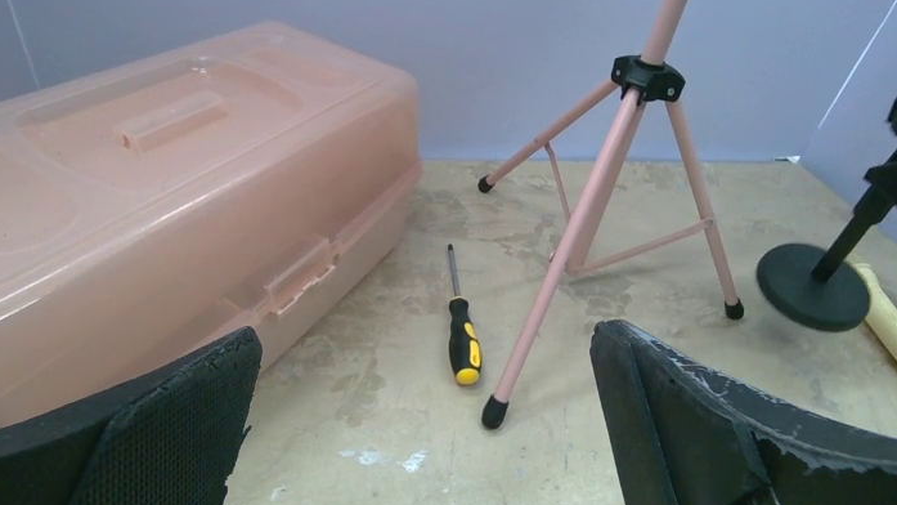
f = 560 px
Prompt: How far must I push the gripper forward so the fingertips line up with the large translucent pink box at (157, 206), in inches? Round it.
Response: Around 6 in to go.

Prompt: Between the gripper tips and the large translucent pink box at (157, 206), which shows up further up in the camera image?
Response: In the camera image, the large translucent pink box at (157, 206) appears further up.

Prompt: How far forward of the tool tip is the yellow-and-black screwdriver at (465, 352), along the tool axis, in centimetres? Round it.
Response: 18 cm.

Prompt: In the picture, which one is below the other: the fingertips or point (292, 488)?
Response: Point (292, 488) appears below the fingertips in the picture.

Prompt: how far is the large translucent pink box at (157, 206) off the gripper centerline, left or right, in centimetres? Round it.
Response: Probably 18 cm to the left.

